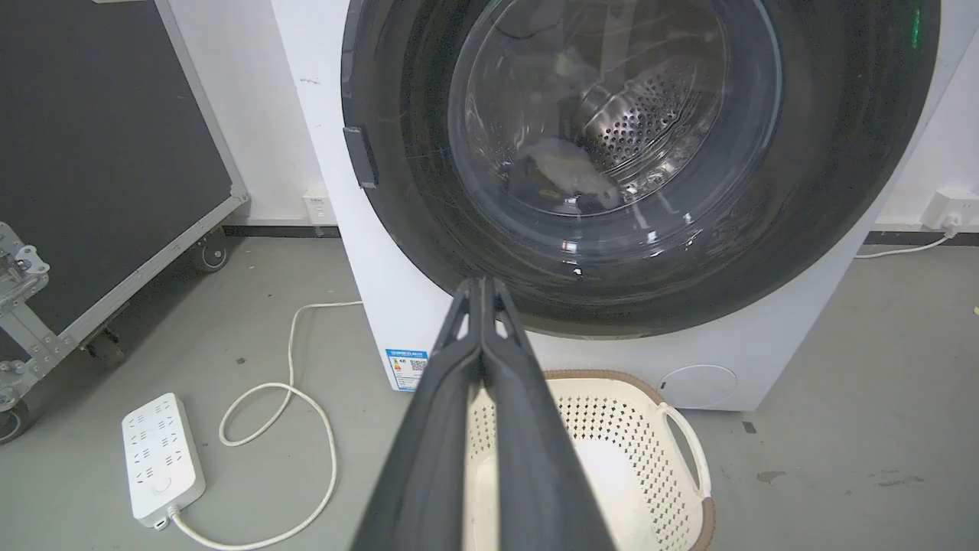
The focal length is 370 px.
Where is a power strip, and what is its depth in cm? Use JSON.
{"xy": [164, 475], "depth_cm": 57.1}
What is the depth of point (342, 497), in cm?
55.7
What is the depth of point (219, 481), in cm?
58.9
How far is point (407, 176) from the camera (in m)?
0.389
